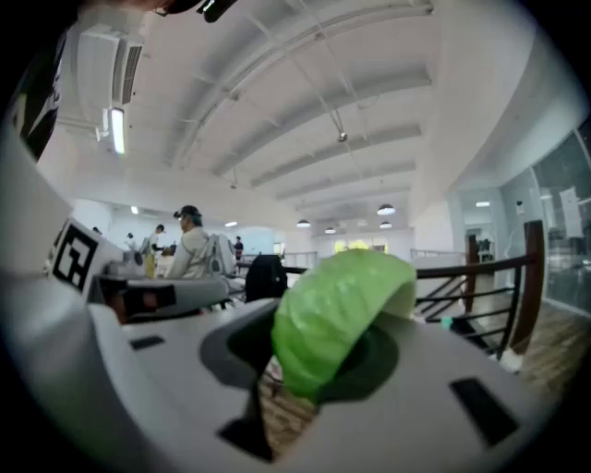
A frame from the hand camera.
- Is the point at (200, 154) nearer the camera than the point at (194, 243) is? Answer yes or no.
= no
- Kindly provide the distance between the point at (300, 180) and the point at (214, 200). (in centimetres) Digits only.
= 321
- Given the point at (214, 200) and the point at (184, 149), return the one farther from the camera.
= point at (214, 200)
